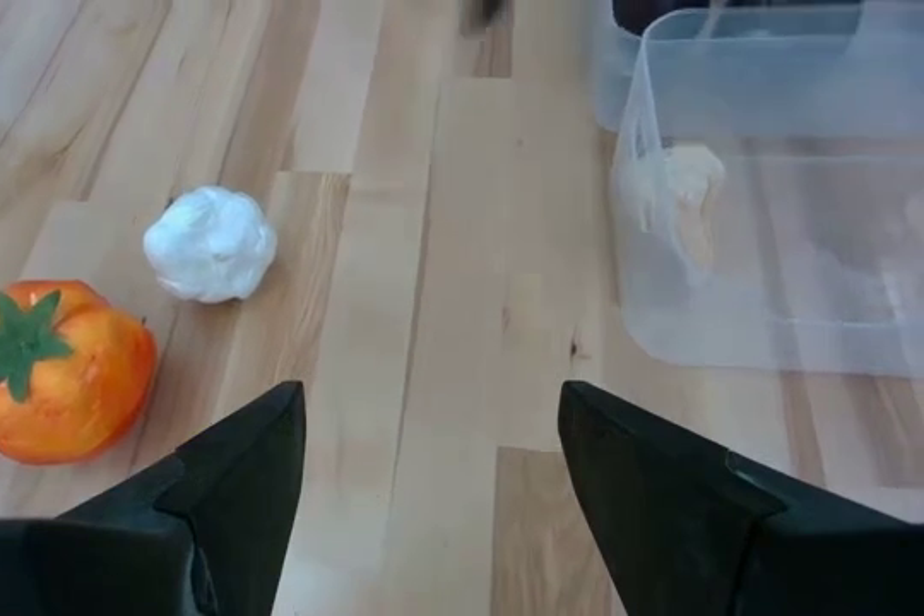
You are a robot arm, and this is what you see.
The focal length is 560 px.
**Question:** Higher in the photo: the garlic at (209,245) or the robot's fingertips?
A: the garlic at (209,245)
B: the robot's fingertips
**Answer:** A

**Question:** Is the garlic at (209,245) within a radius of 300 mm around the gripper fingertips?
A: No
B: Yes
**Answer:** B

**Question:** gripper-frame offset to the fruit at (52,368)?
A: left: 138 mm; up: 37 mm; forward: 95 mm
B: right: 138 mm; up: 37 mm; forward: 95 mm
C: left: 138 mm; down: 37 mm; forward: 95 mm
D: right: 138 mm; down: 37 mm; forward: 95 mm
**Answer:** C

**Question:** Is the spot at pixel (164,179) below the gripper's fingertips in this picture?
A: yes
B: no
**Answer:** B

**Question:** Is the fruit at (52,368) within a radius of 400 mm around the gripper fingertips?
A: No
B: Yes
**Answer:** B

